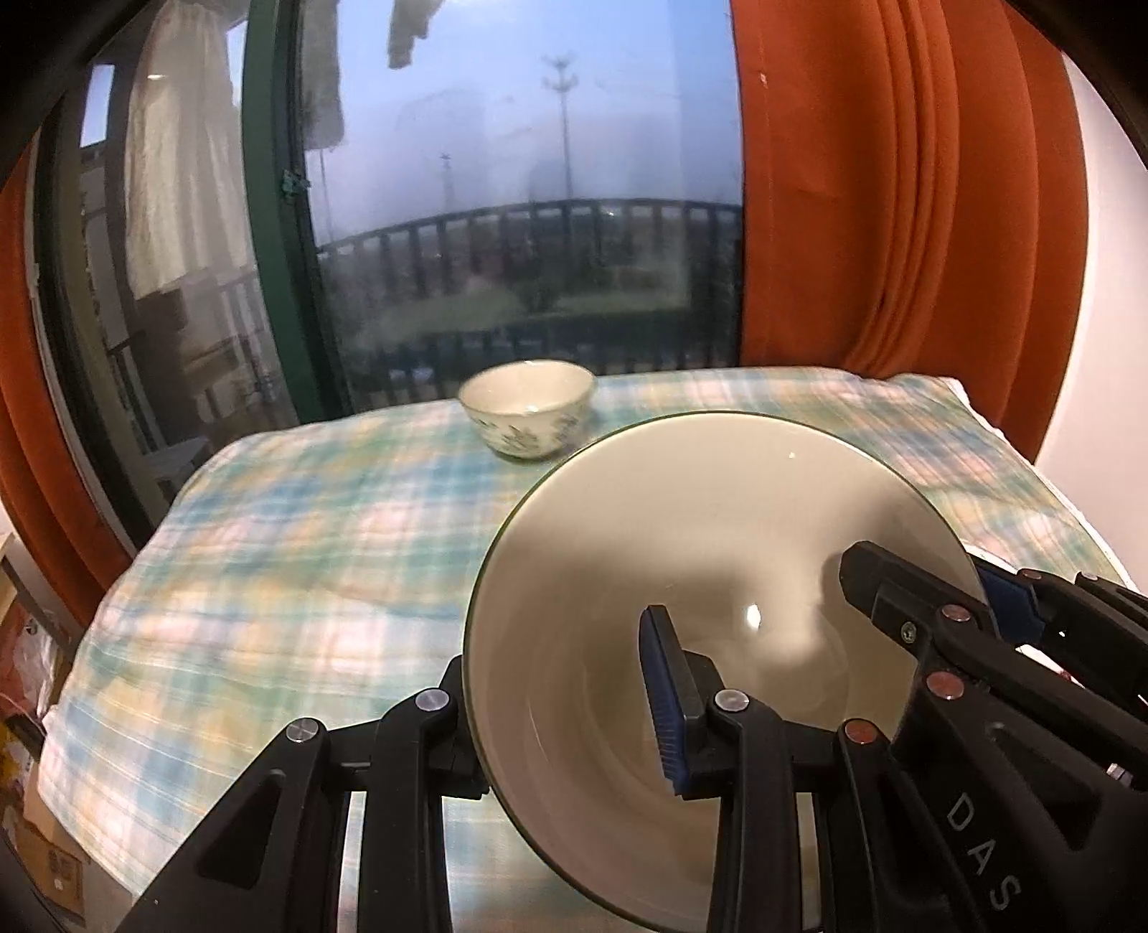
Right or left: which direction should I push the checked cloth located at (300, 530) to close its gap with the photo's centre line? right
Which way must the camera pan, left or right, for the checked cloth located at (300, 530) to leave the frame without ever passing the middle? right
